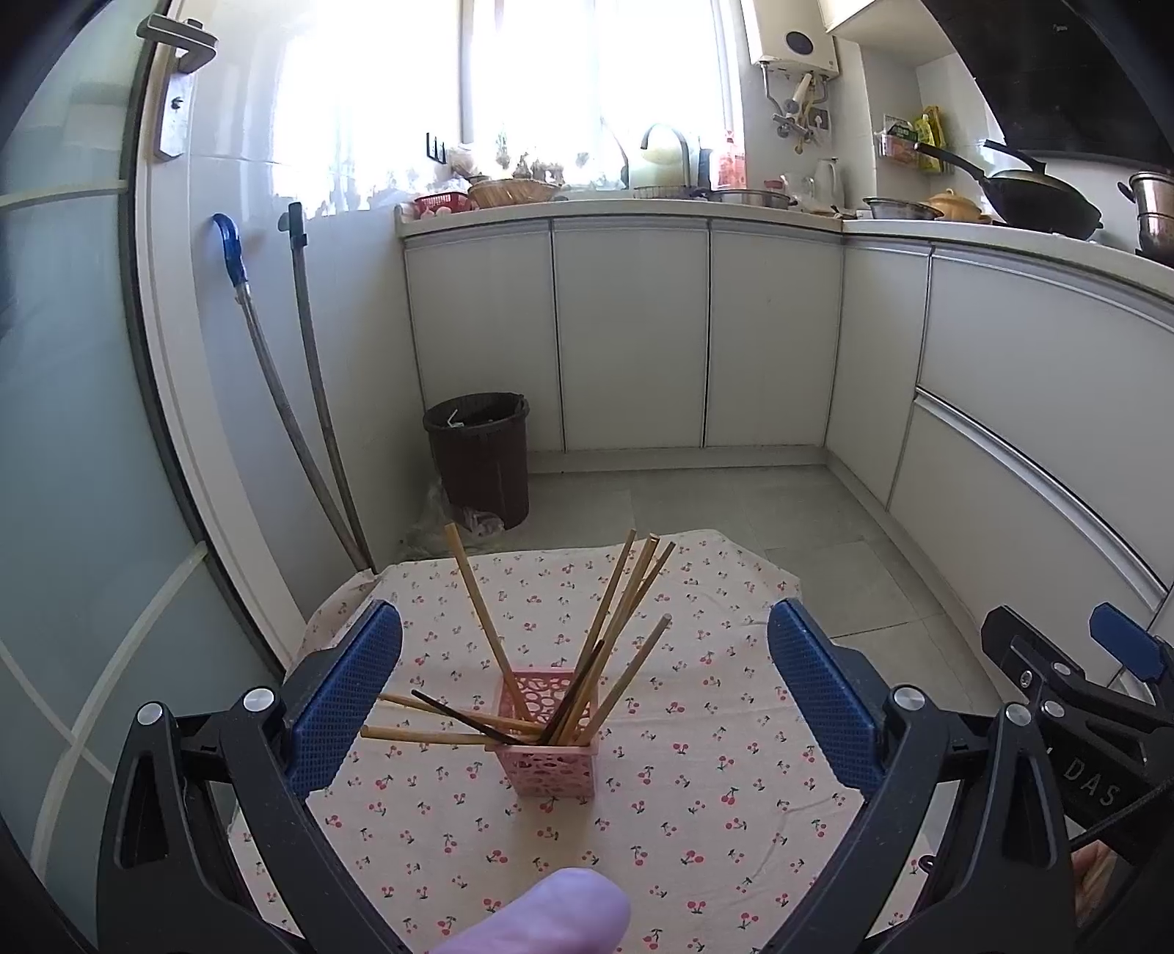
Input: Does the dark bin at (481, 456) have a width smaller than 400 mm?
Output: yep
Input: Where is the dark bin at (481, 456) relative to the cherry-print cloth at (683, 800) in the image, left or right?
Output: left
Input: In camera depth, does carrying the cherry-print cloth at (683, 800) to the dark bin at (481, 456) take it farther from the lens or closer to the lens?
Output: farther
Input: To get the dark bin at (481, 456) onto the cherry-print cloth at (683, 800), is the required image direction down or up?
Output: down
